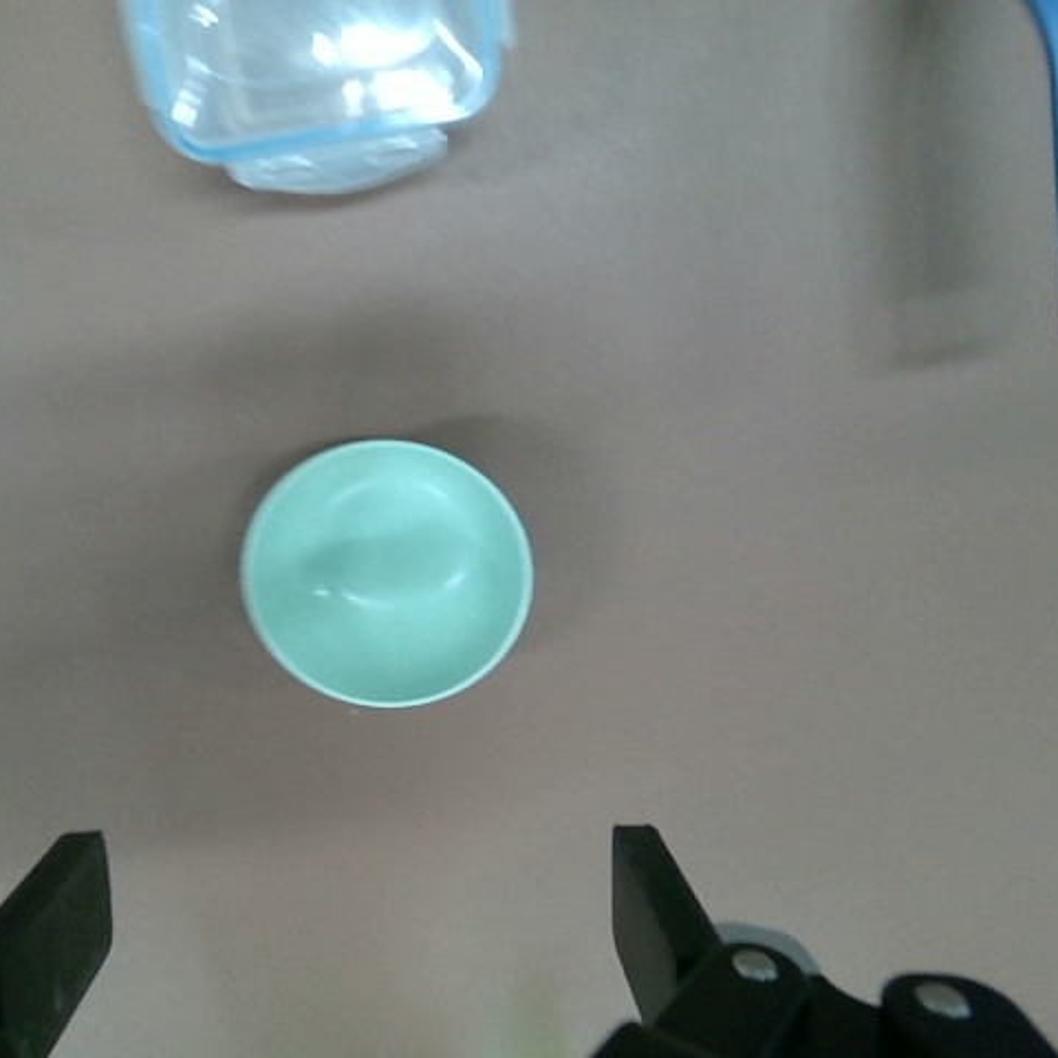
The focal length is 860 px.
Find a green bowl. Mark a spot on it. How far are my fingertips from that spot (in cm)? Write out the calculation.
Where the fingertips would meet: pixel (361, 843), depth ≈ 16.4 cm
Green bowl: pixel (384, 560), depth ≈ 44.0 cm
Forward = object depth - fingertip depth = 44.0 - 16.4 = 27.6 cm
Right of the fingertips ≈ -0.6 cm
Down from the fingertips ≈ -4.5 cm
Distance = sqrt(forward^2 + right^2 + down^2) = sqrt(27.6^2 + (-0.6)^2 + (-4.5)^2) = 28.0 cm
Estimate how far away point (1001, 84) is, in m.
0.371
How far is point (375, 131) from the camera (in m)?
0.320
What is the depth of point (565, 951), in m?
0.532
